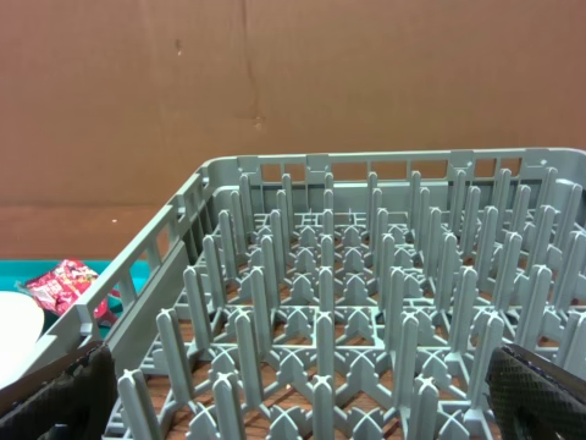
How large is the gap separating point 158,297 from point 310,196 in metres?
0.26

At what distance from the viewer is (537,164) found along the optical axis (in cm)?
50.5

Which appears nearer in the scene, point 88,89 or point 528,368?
point 528,368

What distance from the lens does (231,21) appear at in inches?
21.06

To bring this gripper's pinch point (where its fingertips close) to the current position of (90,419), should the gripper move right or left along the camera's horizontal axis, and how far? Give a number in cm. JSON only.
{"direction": "left", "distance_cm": 4.5}

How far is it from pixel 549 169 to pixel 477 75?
0.16 metres

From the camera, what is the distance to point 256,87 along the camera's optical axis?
0.57 meters

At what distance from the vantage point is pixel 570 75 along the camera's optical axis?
1.665 feet

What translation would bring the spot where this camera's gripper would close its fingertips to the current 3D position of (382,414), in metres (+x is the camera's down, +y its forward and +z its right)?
(0.098, 0.172, 0.059)

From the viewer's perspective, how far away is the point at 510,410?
85 millimetres

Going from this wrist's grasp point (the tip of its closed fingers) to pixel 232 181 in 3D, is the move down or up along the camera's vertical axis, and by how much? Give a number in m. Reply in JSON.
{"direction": "up", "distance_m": 0.087}

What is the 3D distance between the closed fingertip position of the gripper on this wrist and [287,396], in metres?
0.23

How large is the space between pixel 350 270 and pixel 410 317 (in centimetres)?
19.6

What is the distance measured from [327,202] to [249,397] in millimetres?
267

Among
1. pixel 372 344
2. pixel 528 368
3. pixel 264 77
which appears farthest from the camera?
pixel 264 77

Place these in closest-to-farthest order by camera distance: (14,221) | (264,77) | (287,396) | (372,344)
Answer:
1. (287,396)
2. (372,344)
3. (264,77)
4. (14,221)

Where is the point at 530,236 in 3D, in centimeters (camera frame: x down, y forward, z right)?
(1.9, 45.1, 27.6)

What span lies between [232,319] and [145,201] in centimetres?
38.1

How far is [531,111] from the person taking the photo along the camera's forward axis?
1.745 feet

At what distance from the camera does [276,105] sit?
57.4 centimetres

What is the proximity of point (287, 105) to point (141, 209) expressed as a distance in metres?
0.30

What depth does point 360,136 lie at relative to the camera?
0.58 m

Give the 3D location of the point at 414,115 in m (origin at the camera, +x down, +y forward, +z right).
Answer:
(-0.148, 0.555, 0.172)

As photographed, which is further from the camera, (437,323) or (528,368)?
(437,323)

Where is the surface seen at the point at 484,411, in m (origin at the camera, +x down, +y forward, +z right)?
(0.130, 0.264, 0.130)

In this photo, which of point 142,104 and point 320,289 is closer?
point 320,289

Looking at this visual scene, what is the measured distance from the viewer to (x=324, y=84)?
21.80 inches
